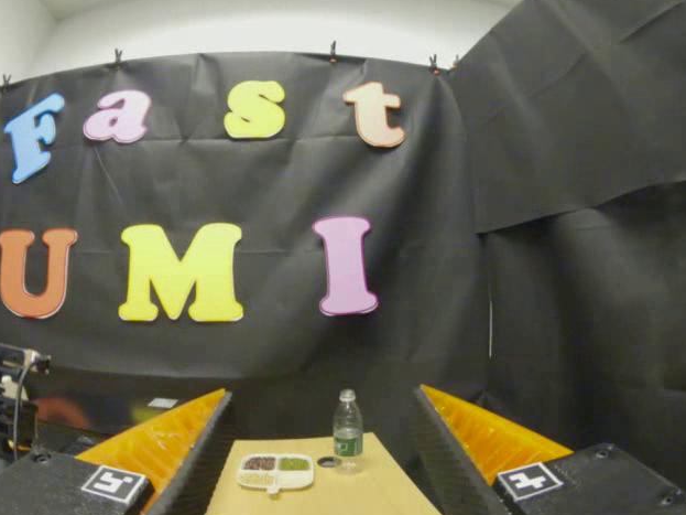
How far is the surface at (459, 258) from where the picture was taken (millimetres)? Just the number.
1058
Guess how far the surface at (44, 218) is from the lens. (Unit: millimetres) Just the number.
813
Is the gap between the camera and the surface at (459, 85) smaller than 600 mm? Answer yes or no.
No.
